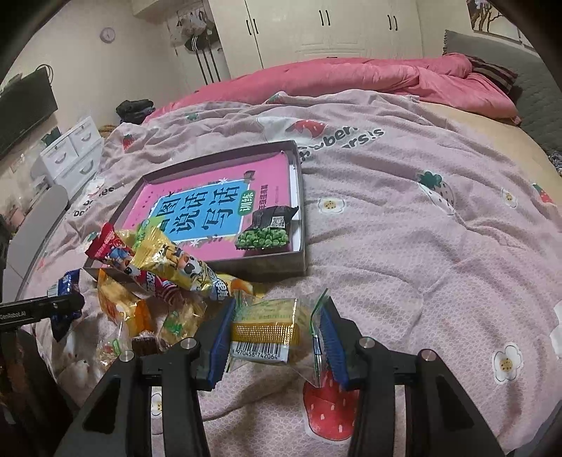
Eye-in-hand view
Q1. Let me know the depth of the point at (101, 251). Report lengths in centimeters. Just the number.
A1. 15.0

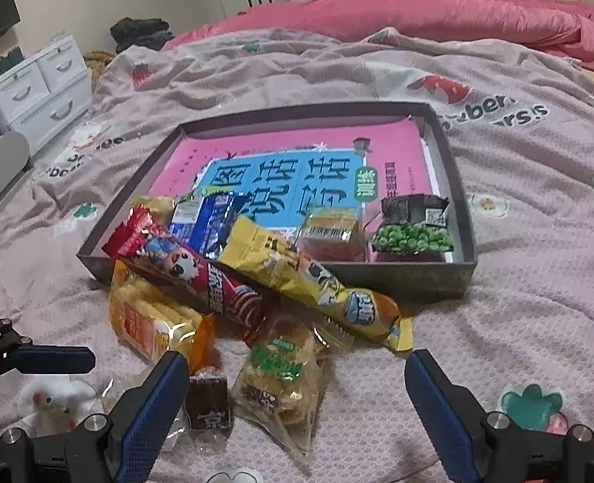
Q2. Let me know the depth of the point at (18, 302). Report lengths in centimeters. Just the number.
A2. 25.7

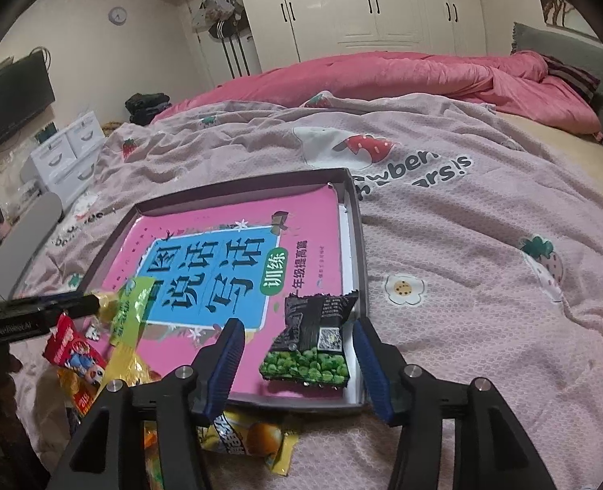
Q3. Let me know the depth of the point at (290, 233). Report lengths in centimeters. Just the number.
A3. 23.6

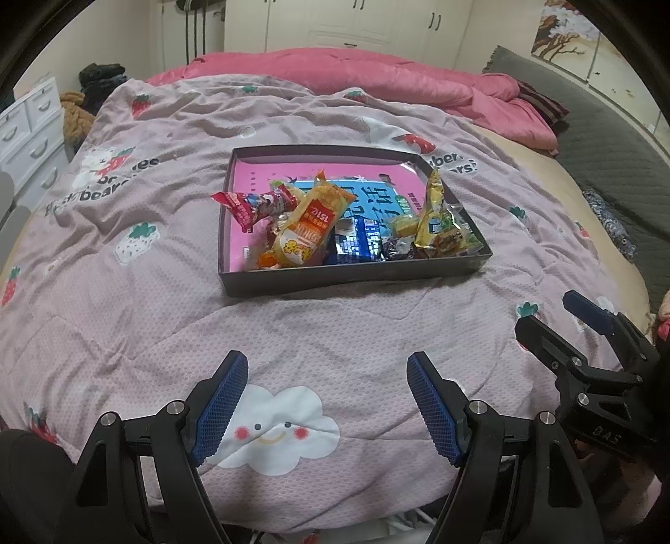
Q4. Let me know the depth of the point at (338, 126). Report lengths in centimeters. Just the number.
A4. 43.0

